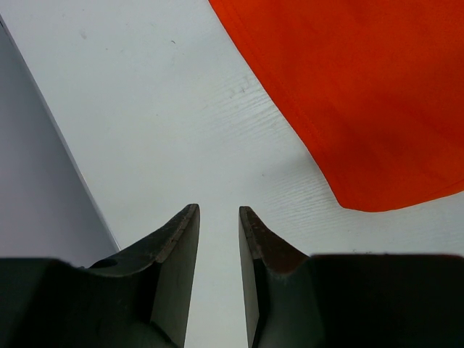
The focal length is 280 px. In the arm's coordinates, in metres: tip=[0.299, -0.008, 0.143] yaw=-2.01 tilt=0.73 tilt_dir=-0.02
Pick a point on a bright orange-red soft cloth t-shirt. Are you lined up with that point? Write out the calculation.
Bright orange-red soft cloth t-shirt: pixel (363, 76)
Spot straight below the gripper: (271, 166)
Error right in the picture ≈ 0.072 m
Error up in the picture ≈ 0.078 m
Picture right, in the arm's axes = (cos(yaw), sin(yaw)) = (cos(-2.01), sin(-2.01)) = (-0.425, -0.905)
Picture up, in the arm's axes = (-sin(yaw), cos(yaw)) = (0.905, -0.425)
Move = error right · picture right + error up · picture up = 0.072 · (-0.425, -0.905) + 0.078 · (0.905, -0.425) = (0.040, -0.098) m
Target = tip + move = (0.299, -0.008) + (0.040, -0.098) = (0.339, -0.106) m
Length of the move = √(0.040² + (-0.098)²) = 0.106 m
Lined up (within 0.02 m)? 0.106 ≥ 0.02, so no
